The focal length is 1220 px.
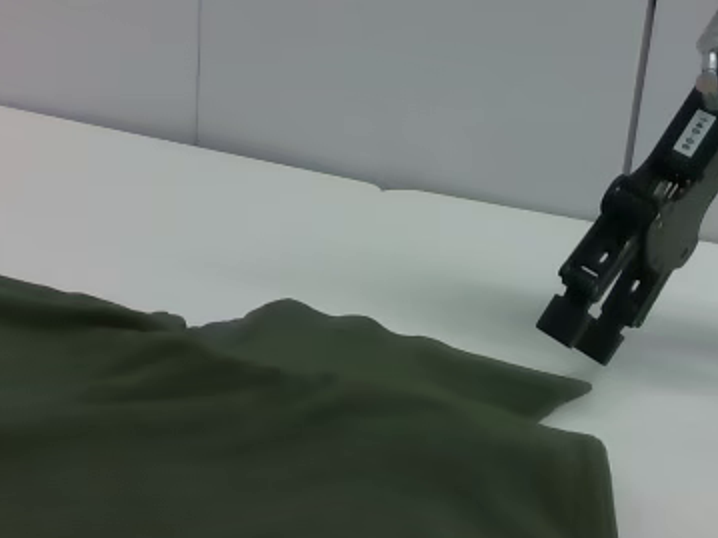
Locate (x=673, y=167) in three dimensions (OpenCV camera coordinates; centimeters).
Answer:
(14.6, -4.8, 57.4)

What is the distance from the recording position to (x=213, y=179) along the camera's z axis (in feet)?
3.093

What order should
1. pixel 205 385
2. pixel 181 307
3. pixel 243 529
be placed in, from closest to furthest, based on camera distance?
pixel 243 529 < pixel 205 385 < pixel 181 307

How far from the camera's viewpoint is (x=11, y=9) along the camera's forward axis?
1089 millimetres

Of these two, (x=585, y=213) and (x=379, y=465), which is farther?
(x=585, y=213)

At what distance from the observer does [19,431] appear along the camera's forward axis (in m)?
0.494

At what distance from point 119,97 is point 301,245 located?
1.144 feet

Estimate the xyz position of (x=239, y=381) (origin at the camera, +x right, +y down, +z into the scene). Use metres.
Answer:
(-0.055, 0.051, 0.551)

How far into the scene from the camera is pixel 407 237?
0.835 meters

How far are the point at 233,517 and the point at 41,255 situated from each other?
0.333 metres

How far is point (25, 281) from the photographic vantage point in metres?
0.684

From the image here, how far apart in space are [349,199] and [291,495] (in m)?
0.471

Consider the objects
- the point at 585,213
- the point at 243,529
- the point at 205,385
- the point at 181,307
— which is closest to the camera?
the point at 243,529

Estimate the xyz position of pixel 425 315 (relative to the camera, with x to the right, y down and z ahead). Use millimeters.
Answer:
(37, 26, 688)

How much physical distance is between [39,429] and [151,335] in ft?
0.337

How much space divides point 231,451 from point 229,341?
4.72 inches

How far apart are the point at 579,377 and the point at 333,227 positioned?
26.9 centimetres

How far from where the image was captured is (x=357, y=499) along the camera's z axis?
18.40 inches

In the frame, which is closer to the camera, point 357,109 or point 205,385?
point 205,385

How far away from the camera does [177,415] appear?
51.9 centimetres

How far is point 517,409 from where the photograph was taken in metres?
0.568

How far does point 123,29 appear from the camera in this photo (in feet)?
3.425
